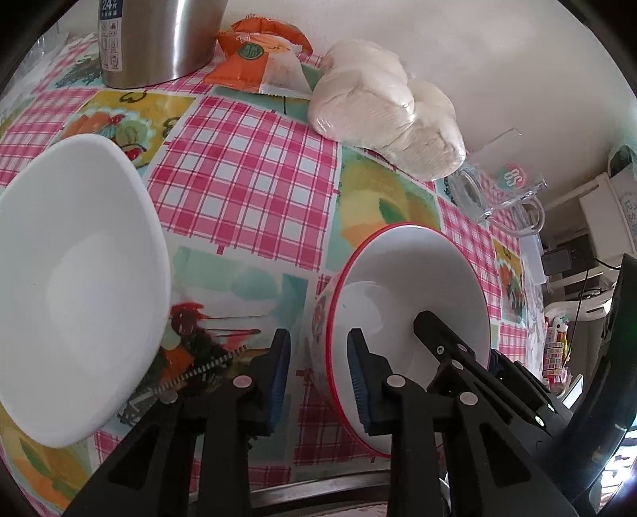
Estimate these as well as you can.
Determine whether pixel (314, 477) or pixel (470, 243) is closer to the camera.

pixel (314, 477)

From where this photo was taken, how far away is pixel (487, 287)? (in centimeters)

23.0 centimeters

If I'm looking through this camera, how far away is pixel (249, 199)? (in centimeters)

14.2 centimeters

